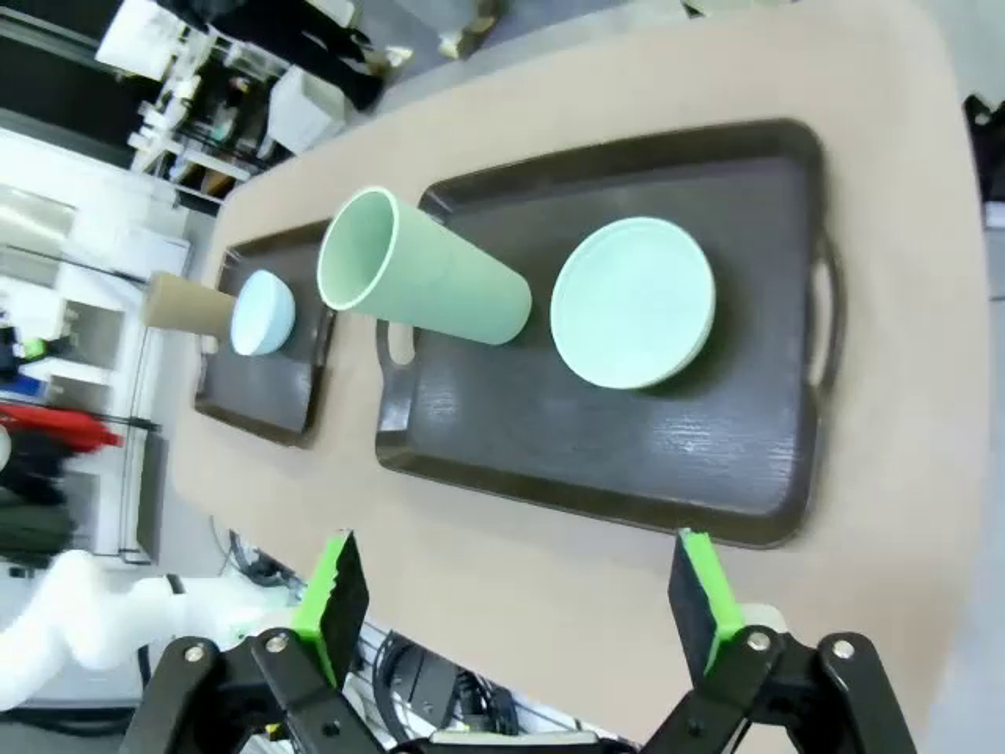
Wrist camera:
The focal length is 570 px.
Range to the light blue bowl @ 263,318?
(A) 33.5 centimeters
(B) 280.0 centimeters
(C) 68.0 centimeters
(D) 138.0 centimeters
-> (C)
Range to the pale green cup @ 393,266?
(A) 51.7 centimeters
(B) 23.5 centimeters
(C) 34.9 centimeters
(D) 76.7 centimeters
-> (C)
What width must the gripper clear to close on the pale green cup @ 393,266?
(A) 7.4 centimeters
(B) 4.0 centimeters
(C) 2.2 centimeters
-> (A)
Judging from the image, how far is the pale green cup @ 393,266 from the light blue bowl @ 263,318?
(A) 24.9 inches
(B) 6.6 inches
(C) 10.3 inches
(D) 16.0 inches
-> (D)
